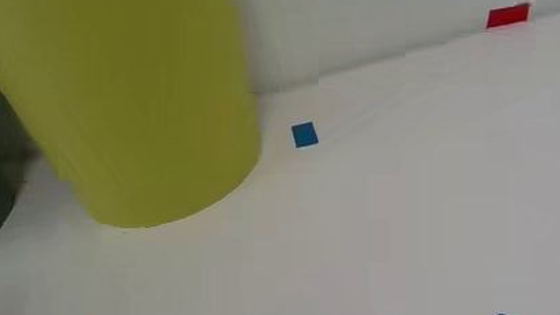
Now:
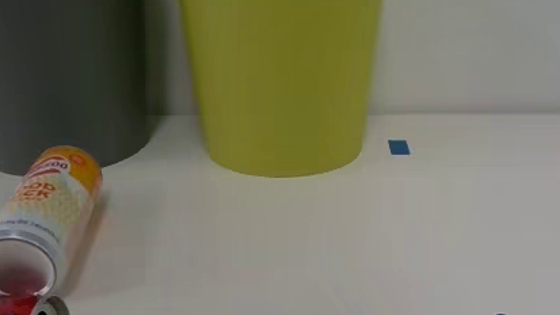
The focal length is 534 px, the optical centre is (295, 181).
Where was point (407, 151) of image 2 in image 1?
[314, 138]
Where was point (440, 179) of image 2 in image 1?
[356, 171]
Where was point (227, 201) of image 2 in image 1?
[108, 277]
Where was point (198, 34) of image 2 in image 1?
[5, 84]
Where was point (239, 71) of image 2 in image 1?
[70, 118]
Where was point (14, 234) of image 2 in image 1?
out of view
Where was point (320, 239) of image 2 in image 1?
[224, 309]
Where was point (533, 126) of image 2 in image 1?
[452, 60]
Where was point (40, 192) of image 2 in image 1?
out of view
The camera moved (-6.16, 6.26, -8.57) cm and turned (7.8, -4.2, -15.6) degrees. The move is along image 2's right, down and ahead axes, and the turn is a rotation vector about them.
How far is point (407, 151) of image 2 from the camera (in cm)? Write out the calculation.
Match in image 1: (314, 138)
Lens distortion: small
With the camera's turn undone = (314, 138) rotated by (-7.8, 4.2, 15.6) degrees = (354, 222)
Shift in y = 222 - 151 = 71 px
Pixels from centre = 222 - 181 = 41 px
Depth = (focal length * move down - pixels from centre * move ahead) / shift = (534 * 6.26 - 41 * (-8.57)) / 71 = (3342.84 - (-351.37)) / 71 = 3694.21 / 71 = 52.0 cm
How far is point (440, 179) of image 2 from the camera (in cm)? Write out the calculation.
Match in image 1: (356, 171)
Lens distortion: small
With the camera's turn undone = (356, 171) rotated by (-7.8, 4.2, 15.6) degrees = (387, 266)
Shift in y = 266 - 179 = 87 px
Pixels from centre = 266 - 181 = 85 px
Depth = (focal length * move down - pixels from centre * move ahead) / shift = (534 * 6.26 - 85 * (-8.57)) / 87 = (3342.84 - (-728.45)) / 87 = 4071.29 / 87 = 46.8 cm
